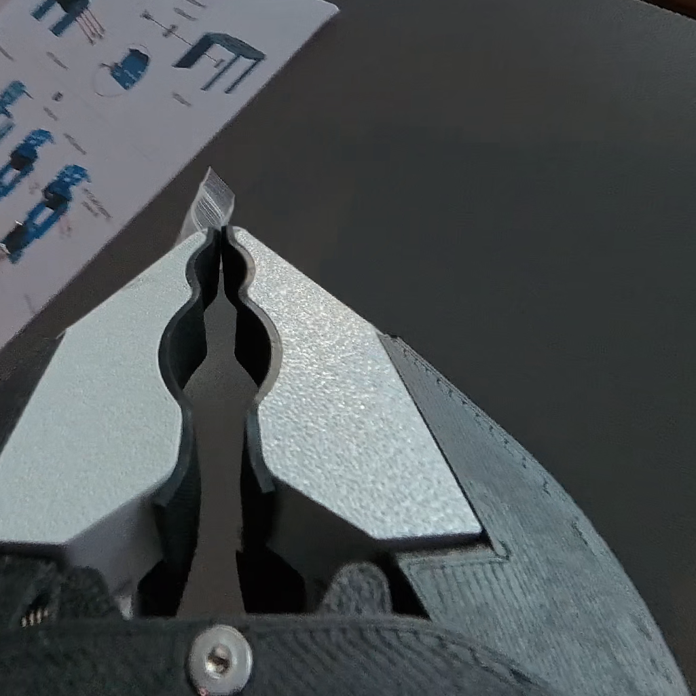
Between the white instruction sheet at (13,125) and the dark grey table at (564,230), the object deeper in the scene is the white instruction sheet.
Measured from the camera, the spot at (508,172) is 18.0cm away.
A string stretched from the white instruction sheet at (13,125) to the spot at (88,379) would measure 24.1cm.
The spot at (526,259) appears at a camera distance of 17.1cm.
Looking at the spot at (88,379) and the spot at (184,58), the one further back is the spot at (184,58).
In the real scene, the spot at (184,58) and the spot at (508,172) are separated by 15.4cm, point to point.
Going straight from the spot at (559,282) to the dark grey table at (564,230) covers 1.6cm.
